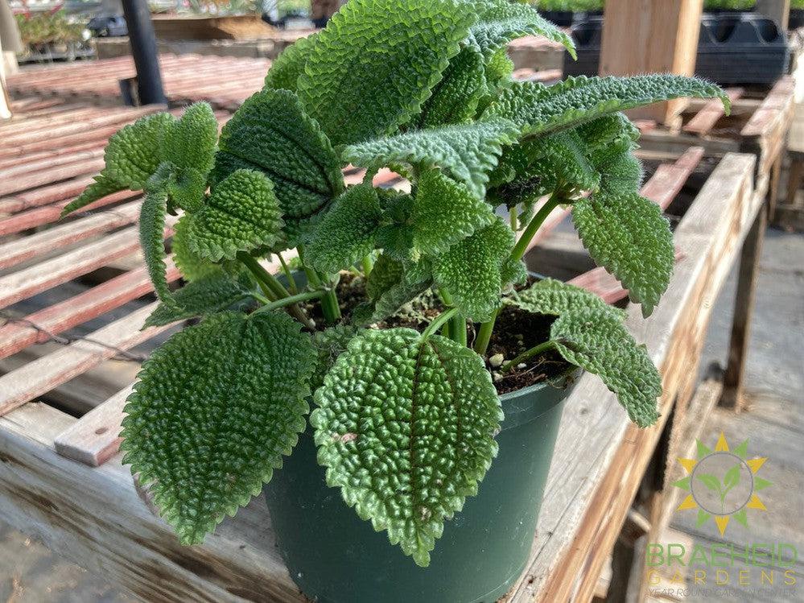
The green plastic pot at pixel 463,543 width, in cm?
14.6 cm
the depth at the wooden post at pixel 743,313, in cm?
200.1 cm
What's the depth to the large leaf at pixel 591,98, in cm?
53.5 cm
Estimate how far from the lens the green plastic pot at pixel 463,543 is. Use cm.
58.9 cm
What would a ruler say the large leaf at pixel 591,98 is, lengthwise, in cm?
11.2 cm
